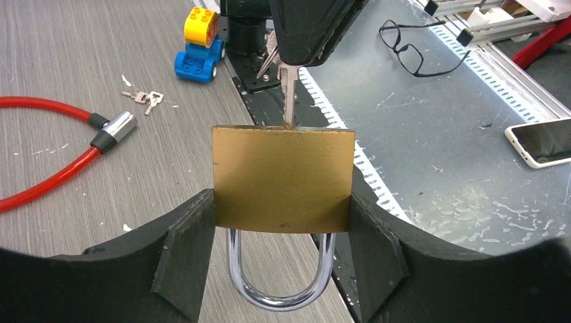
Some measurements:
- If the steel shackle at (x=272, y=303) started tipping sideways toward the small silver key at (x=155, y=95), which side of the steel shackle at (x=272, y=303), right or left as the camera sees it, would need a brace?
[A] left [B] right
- [A]
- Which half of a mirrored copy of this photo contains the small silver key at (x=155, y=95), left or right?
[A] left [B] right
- [B]
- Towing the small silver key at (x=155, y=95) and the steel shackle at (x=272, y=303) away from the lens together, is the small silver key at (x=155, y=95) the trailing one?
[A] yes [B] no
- [B]
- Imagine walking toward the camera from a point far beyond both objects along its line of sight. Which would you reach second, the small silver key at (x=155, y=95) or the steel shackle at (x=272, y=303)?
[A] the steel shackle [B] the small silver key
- [A]
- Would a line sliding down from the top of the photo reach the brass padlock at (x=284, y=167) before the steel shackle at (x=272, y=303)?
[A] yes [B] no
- [A]
